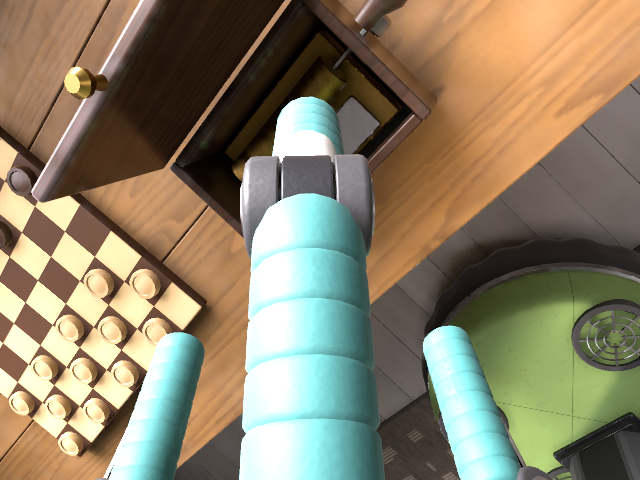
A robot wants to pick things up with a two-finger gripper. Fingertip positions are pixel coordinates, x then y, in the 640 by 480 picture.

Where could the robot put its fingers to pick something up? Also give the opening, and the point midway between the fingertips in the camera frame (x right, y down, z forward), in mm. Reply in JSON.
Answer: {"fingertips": [[30, 348], [62, 383]], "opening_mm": 52, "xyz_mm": [-306, 141, 569]}

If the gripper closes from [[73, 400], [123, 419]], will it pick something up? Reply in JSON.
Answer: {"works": true}

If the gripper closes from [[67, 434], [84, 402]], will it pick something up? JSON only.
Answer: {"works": false, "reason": "finger_hits_object"}

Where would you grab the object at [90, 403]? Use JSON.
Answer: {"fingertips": [[80, 393], [115, 424]]}

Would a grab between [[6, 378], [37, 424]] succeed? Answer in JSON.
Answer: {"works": true}

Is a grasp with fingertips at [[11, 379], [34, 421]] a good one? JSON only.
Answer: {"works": true}

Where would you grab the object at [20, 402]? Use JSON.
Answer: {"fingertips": [[8, 385], [38, 417]]}

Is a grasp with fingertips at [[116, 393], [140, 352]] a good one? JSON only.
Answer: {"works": true}

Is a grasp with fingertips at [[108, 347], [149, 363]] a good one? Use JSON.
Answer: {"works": false, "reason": "misses"}

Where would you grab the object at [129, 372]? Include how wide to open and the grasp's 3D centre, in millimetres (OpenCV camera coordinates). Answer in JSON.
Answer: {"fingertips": [[109, 355], [144, 388]], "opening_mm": 51, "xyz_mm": [-204, 140, 539]}

